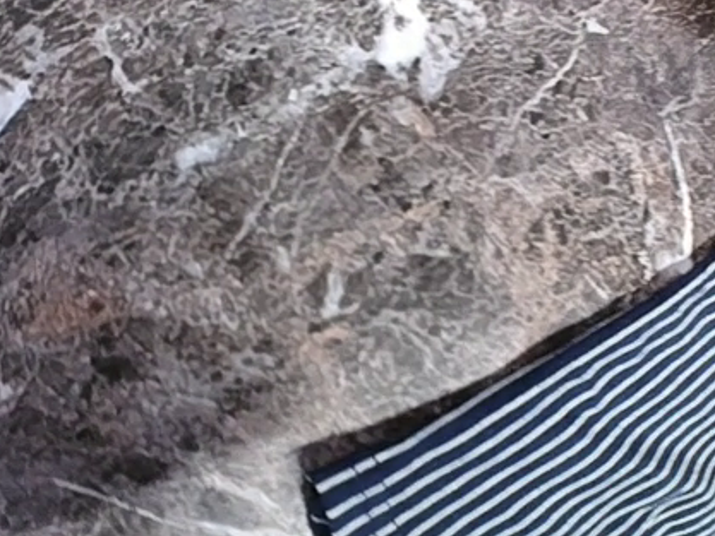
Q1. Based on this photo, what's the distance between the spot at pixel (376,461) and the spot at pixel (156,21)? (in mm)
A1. Around 106 millimetres.

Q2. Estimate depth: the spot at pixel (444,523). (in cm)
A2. Around 13.8 centimetres.

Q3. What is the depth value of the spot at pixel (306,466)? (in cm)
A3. Around 12.4 centimetres.

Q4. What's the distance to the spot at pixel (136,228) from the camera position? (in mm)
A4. Around 106 millimetres.

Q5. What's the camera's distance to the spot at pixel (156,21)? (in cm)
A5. Around 10.4 centimetres.

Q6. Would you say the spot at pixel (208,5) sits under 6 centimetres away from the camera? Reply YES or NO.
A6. NO.

